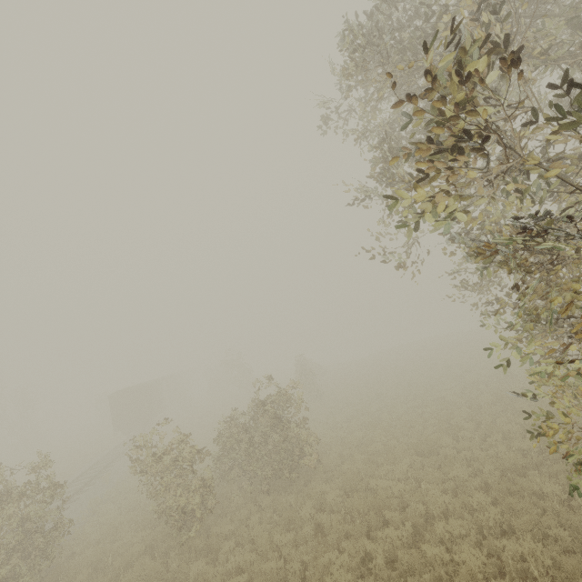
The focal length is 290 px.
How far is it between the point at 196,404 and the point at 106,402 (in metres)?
15.6

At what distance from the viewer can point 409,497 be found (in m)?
9.52

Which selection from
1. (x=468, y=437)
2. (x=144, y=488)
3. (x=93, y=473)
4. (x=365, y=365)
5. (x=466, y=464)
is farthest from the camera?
(x=365, y=365)

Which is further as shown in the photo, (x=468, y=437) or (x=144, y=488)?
(x=144, y=488)

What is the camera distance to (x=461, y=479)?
9.63m

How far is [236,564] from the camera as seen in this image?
8.57 metres

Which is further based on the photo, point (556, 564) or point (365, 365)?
point (365, 365)

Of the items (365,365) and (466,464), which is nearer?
(466,464)

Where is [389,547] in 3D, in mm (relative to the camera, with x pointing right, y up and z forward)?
(2569, -6690, 7578)

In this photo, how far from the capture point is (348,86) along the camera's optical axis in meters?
7.02

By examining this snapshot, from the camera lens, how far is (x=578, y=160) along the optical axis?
4199 mm

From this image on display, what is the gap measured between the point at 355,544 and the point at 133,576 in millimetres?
6944

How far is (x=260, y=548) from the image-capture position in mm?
8594

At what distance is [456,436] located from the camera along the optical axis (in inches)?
496

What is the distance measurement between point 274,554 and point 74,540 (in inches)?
375

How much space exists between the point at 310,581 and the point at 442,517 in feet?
12.9

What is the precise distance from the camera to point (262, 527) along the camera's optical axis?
31.6ft

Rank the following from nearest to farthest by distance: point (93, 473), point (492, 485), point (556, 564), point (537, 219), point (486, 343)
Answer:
1. point (537, 219)
2. point (556, 564)
3. point (492, 485)
4. point (93, 473)
5. point (486, 343)

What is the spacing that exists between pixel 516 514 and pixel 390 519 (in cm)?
325

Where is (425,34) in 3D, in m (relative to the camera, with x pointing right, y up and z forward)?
(2.64, 5.05, 5.72)

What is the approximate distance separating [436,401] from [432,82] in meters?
19.6

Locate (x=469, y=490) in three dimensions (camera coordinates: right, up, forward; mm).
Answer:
(5651, -6313, 9203)

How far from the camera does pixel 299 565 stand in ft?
25.1
